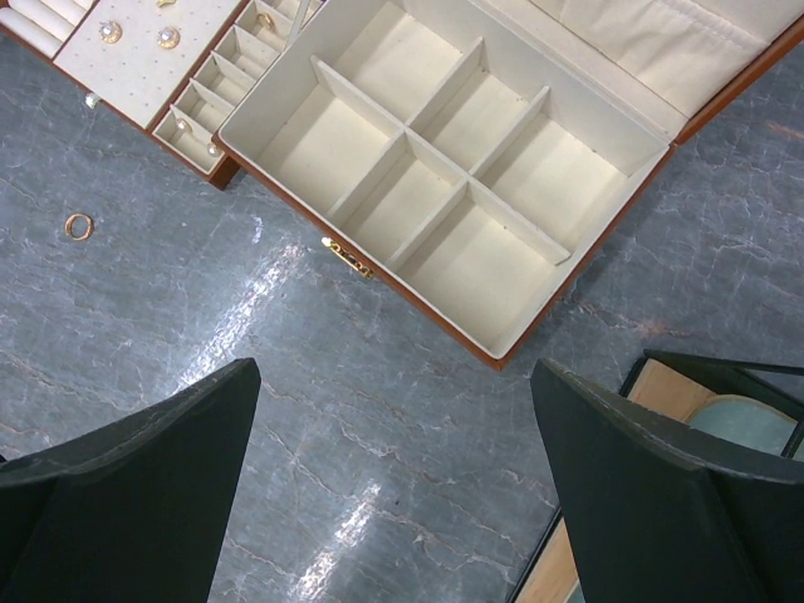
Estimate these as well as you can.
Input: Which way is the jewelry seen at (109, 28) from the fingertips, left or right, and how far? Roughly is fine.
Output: Left: 8 inches
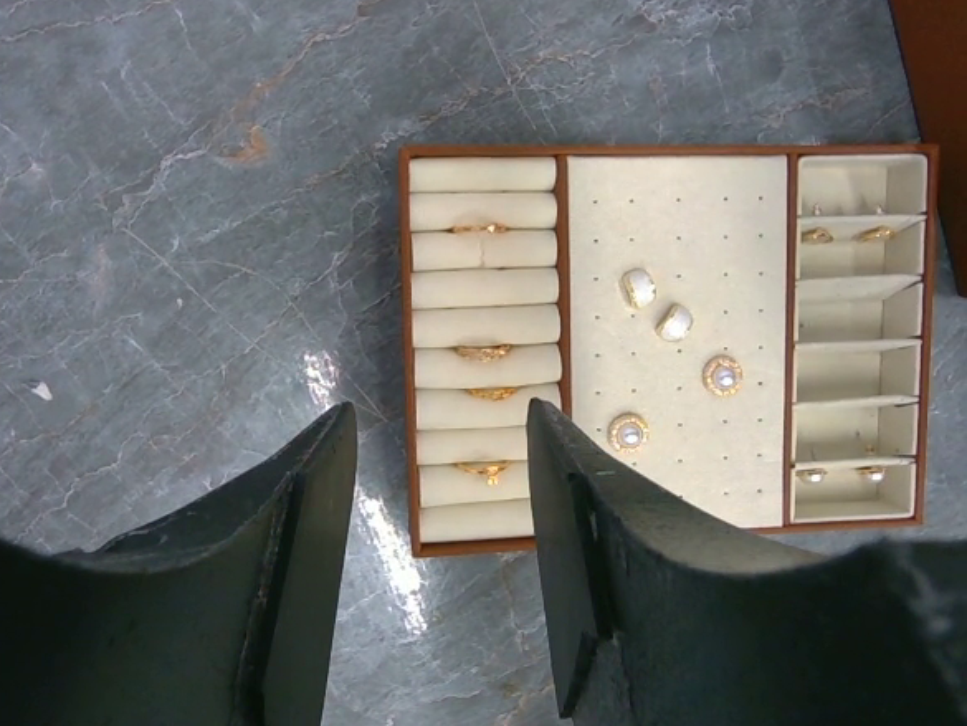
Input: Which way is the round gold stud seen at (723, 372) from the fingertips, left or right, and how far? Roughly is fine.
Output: Right: 4 inches
